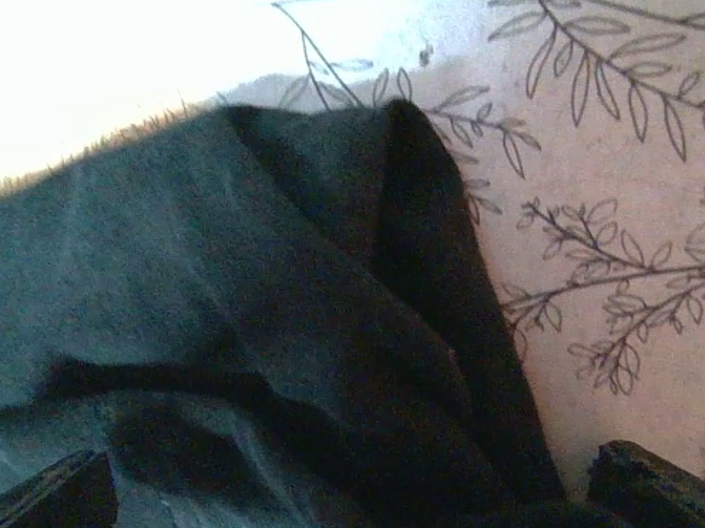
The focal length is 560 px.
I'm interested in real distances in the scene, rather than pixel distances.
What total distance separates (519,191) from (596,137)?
0.045 ft

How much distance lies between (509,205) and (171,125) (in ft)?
0.21

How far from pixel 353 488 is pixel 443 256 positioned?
42 millimetres

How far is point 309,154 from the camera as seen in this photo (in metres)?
0.10

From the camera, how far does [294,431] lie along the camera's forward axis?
0.10 metres

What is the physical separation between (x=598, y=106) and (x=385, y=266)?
41 millimetres

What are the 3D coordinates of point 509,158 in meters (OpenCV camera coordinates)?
(0.025, -0.017, 0.091)

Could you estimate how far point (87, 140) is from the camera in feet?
0.39

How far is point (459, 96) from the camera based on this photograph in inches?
3.62

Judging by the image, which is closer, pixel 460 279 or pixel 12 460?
pixel 460 279

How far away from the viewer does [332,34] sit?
97 millimetres

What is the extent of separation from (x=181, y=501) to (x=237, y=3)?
0.09m

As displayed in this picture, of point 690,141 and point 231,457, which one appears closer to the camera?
point 690,141

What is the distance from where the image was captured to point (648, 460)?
0.266ft

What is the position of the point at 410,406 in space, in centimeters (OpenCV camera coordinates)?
(0.9, 2.3, 9.0)

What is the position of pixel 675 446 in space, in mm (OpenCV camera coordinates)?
(54, 30, 91)

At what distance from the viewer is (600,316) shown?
3.58 inches

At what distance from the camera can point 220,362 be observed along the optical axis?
0.341 ft

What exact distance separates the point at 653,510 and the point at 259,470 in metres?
0.06

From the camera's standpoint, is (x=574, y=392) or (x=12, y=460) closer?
(x=574, y=392)

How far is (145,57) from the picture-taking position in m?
0.11
